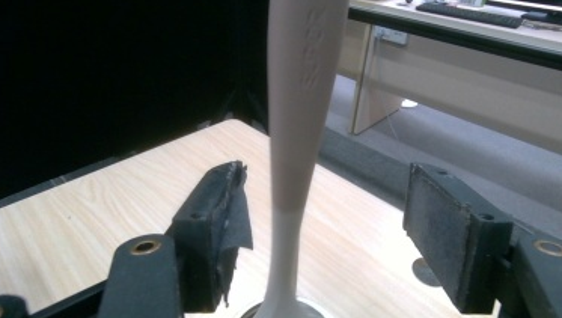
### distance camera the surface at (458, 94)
148.1cm.

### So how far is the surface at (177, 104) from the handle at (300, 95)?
Roughly 128.9cm in a straight line.

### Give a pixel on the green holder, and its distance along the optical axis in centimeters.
The camera can't see the green holder from here.

